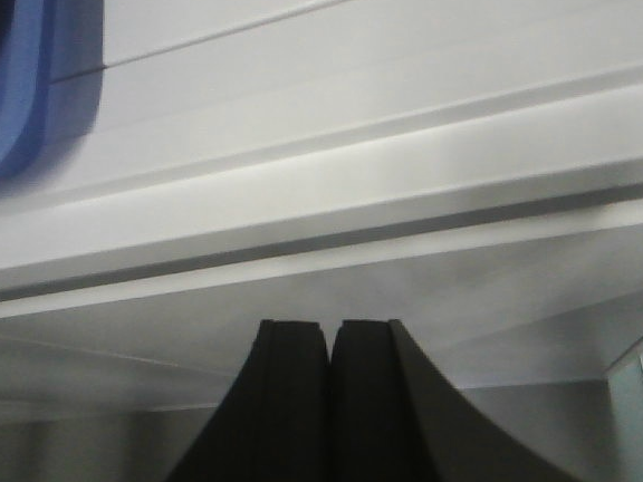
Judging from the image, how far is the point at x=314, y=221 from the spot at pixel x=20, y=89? roughly 0.127 m
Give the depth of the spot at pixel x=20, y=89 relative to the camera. roughly 0.217 m
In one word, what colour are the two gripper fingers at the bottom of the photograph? Black
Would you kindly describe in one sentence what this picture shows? The picture shows a close view of a pale, ridged structure with long bands running across it, with part of a rounded blue object at the upper left and two dark gripper fingers at the bottom.
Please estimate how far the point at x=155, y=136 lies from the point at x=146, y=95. roughly 0.020 m
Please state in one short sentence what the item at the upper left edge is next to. The item is next to a white surface with long, straight ridges.
